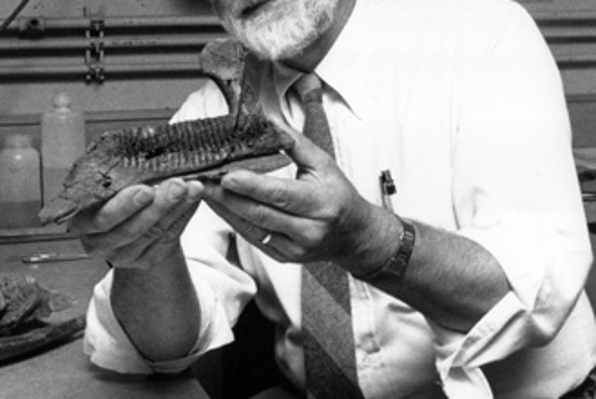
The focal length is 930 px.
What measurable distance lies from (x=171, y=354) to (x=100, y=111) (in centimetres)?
154

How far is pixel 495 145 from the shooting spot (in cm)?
132

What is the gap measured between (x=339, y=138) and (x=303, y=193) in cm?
49

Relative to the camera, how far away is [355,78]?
1.46 metres

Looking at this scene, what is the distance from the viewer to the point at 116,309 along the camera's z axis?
1143mm

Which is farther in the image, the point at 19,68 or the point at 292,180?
the point at 19,68

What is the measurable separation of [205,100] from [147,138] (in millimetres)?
559

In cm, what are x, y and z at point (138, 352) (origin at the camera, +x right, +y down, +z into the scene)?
(-20, 19, 115)

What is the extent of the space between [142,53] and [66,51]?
0.22 m

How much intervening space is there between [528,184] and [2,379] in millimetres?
735

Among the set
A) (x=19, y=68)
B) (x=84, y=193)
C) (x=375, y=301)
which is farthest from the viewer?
(x=19, y=68)

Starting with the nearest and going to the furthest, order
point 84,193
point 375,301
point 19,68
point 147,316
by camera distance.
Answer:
1. point 84,193
2. point 147,316
3. point 375,301
4. point 19,68

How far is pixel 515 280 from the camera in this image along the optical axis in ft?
3.92

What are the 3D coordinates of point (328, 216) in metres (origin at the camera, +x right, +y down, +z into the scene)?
(0.03, 0.02, 1.01)

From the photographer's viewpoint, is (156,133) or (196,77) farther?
(196,77)

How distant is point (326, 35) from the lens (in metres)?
1.53

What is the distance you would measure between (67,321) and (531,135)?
0.69 m

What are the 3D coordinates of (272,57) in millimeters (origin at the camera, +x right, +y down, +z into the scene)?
(-42, -228, 1497)

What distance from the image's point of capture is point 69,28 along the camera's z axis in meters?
2.52

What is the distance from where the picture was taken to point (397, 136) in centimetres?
143

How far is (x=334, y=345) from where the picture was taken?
54.5 inches

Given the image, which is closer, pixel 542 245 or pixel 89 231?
pixel 89 231

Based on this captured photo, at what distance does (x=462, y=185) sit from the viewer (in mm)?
1371
